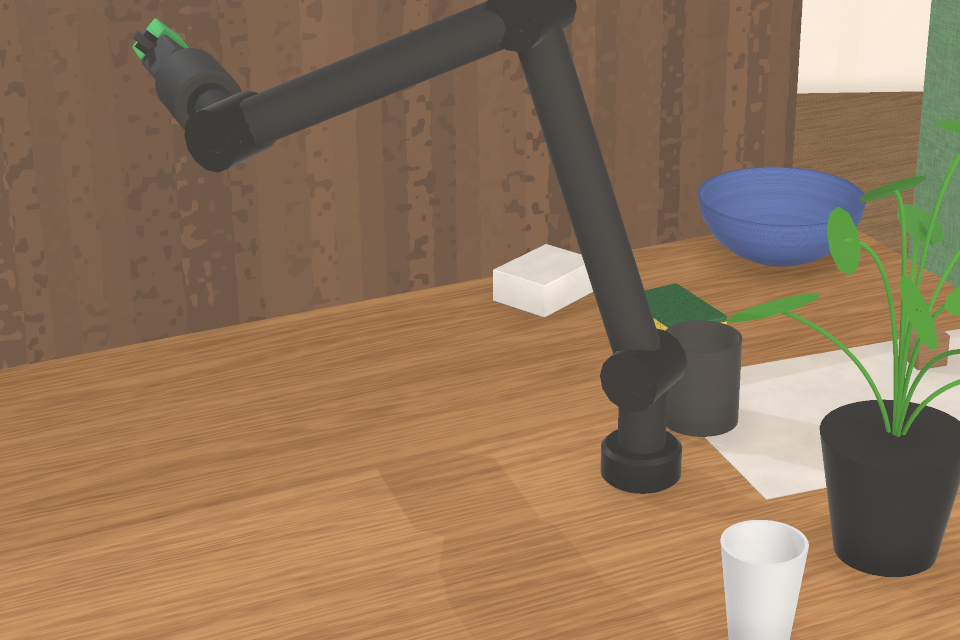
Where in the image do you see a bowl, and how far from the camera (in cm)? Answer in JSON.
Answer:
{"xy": [776, 207], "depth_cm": 230.1}

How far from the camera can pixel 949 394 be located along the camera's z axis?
6.244 ft

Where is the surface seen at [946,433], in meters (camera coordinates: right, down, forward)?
(0.391, 0.095, 1.592)

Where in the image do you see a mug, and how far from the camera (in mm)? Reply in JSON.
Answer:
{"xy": [706, 379], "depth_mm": 1802}

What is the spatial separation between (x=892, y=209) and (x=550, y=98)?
8.692 feet

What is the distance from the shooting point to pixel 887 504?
1558 millimetres

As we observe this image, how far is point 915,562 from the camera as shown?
1.595m

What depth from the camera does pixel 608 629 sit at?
1.534m

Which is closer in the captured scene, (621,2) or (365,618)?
(365,618)

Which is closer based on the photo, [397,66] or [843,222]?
[843,222]

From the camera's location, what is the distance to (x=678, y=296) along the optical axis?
203.5 cm

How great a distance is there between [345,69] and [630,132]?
0.739 m

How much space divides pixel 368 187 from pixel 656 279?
348 mm

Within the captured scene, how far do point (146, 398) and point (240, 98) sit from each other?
0.391m

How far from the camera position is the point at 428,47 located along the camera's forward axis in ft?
5.343

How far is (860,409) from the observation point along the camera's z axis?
1633mm

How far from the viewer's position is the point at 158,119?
205.7 cm

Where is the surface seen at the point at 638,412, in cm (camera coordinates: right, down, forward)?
(14.3, 8.3, 171.0)

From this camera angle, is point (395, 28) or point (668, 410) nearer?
point (668, 410)
